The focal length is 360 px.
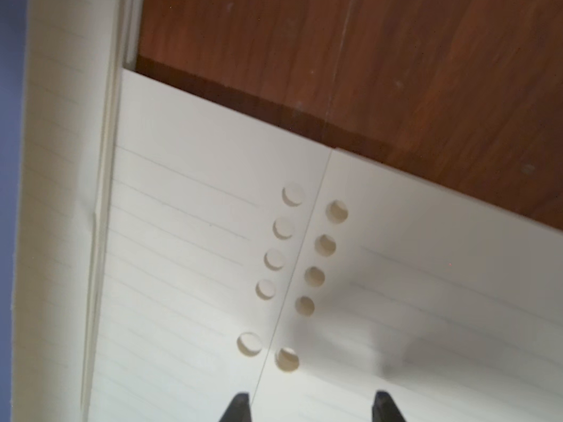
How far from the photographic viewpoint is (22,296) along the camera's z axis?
14.3 cm

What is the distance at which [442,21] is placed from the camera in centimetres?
7.9

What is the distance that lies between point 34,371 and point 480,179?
17.5 cm

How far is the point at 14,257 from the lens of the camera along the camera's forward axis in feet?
0.45

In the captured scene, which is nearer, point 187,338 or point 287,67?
point 287,67

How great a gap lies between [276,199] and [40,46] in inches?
3.13

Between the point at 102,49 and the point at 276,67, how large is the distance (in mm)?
50

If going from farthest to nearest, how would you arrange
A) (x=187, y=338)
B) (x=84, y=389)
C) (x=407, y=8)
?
(x=84, y=389)
(x=187, y=338)
(x=407, y=8)

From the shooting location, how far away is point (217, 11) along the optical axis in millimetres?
95

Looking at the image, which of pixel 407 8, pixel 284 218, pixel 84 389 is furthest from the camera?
pixel 84 389

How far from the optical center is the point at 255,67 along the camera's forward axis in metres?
0.10

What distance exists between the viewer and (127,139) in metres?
0.11

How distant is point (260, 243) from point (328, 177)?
2.8 centimetres

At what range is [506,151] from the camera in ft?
0.27

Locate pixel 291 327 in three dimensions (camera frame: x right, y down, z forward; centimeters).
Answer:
(0.4, 3.4, 11.3)

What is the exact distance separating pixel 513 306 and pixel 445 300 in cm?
1.8

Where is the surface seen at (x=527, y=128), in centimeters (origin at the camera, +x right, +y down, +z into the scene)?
(5.9, -1.8, 7.9)

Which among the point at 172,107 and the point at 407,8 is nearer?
the point at 407,8

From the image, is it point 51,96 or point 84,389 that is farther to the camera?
point 84,389

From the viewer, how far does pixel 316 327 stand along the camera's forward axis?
110mm

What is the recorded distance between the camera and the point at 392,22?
8.3 cm

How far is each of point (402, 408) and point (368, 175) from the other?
70mm

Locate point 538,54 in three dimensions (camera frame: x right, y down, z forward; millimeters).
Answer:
(58, -33, 75)
